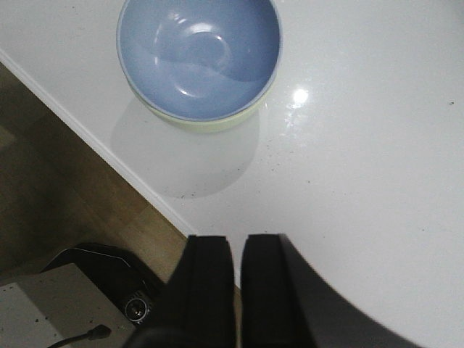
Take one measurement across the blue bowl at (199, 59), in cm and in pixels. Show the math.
True span ~ 12.9 cm
Edges: (119, 61), (277, 61)
Apparent span = 277 - 119 = 158 px
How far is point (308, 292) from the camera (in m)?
0.082
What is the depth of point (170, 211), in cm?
32.2
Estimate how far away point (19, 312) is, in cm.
60.3
